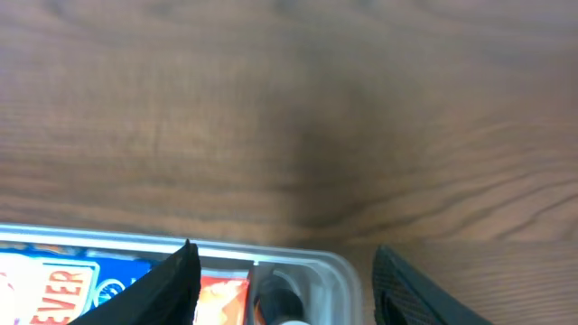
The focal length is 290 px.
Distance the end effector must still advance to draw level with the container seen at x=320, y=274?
5.3 cm
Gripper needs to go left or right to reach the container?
Right
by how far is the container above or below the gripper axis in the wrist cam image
Down 5.7 cm
